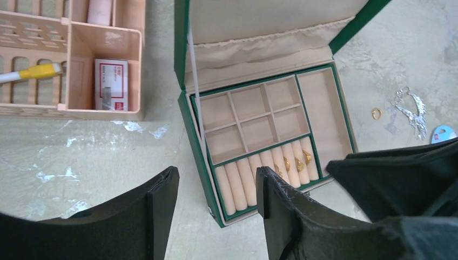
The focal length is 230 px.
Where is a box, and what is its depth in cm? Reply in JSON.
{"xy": [112, 75], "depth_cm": 28.4}
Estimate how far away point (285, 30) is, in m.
0.26
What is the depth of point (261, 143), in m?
0.31
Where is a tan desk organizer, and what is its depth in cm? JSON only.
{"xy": [43, 36], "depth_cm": 23.9}
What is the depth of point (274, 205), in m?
0.10
